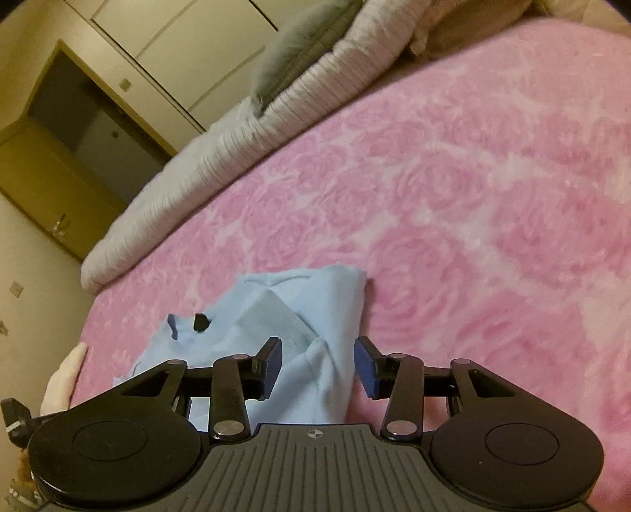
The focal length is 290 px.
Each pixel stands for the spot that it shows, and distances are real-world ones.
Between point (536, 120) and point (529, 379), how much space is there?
0.299 metres

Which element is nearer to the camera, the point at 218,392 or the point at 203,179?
the point at 218,392

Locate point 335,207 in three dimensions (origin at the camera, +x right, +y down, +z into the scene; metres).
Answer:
(0.025, -0.091, 0.385)

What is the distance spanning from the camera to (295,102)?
0.562 metres

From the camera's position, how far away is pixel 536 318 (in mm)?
162

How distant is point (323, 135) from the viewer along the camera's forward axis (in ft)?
1.776

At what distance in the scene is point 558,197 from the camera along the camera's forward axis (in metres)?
0.191

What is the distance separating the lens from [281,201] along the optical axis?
488 mm

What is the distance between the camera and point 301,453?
0.051m

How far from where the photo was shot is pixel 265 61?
0.571 meters

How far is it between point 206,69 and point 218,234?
1436mm

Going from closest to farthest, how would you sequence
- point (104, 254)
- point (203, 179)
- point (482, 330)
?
1. point (482, 330)
2. point (203, 179)
3. point (104, 254)

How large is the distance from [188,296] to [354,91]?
0.545 meters

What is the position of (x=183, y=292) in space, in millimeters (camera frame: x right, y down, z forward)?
(-262, 34, 537)

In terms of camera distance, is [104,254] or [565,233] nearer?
[565,233]

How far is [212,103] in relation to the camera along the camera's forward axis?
1498 mm

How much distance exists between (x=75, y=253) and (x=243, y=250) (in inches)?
79.21

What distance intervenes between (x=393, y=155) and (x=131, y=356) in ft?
2.160

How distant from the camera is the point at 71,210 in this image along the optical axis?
152.3 cm

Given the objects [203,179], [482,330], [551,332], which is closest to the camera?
[551,332]

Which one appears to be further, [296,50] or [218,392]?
[296,50]

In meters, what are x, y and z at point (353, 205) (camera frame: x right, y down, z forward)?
(0.046, -0.089, 0.364)

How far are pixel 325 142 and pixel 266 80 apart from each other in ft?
0.814
